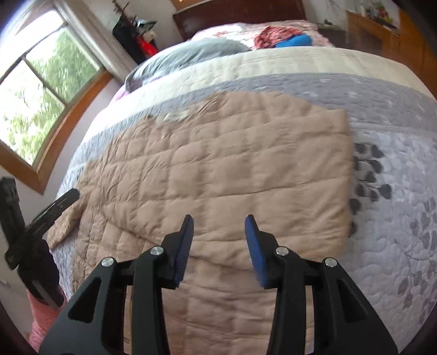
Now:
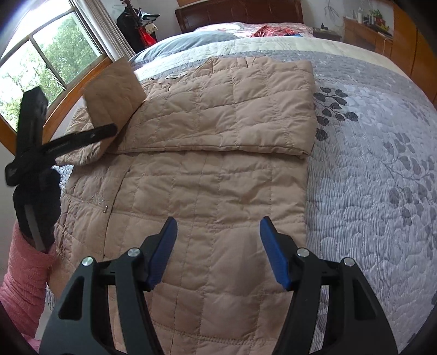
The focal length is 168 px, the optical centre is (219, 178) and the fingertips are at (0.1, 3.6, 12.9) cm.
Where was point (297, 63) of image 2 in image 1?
[331, 119]
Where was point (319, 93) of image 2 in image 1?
[353, 157]
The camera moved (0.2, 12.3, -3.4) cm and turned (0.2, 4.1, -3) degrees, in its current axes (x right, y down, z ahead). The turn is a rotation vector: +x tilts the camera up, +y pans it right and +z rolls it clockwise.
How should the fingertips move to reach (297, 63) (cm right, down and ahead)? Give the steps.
Same point in image 1: (331, 119)
Lens distortion: too large to triangulate
Depth ~ 20.1 cm
Right of the camera ~ 12.7 cm
Down from the camera ~ -18.7 cm
Offset = (right, down, depth) - fingertips = (12.7, -18.7, 20.1) - (0.1, 3.6, 12.9) = (12.6, -22.3, 7.2) cm
Between the fingers? no
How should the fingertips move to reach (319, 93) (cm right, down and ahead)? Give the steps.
Same point in image 1: (353, 157)
Lens distortion: too large to triangulate
Depth ~ 21.8 cm
Right of the camera ~ 16.8 cm
Down from the camera ~ -14.3 cm
Offset = (right, down, depth) - fingertips = (16.8, -14.3, 21.8) - (0.1, 3.6, 12.9) = (16.7, -17.9, 8.9) cm
Between the fingers? no
